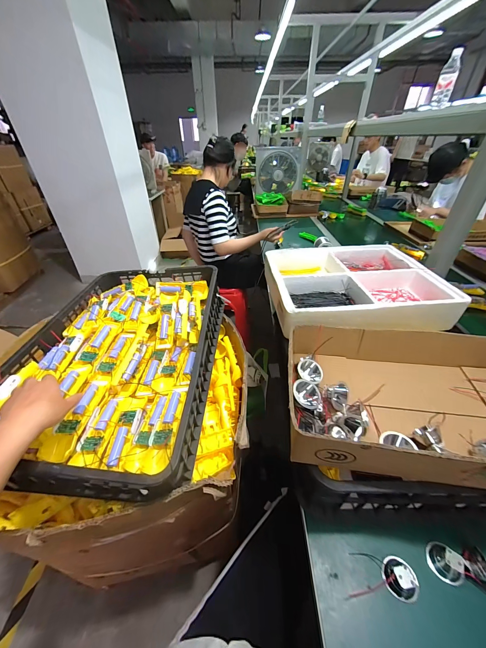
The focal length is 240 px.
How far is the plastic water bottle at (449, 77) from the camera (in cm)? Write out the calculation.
Edge pixels: (459, 47), (437, 108)
True size ≈ 27.3 cm
Apparent size = sqrt((459 - 437)^2 + (108 - 47)^2) = 65 px
Depth = focal length * true size / apparent size = 240 * 27.3 / 65 = 100.8 cm
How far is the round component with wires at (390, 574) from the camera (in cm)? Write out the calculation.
Edge pixels: (349, 594), (417, 598)
True size ≈ 9.4 cm
Apparent size = sqrt((417 - 349)^2 + (598 - 594)^2) = 68 px
Depth = focal length * true size / apparent size = 240 * 9.4 / 68 = 33.2 cm
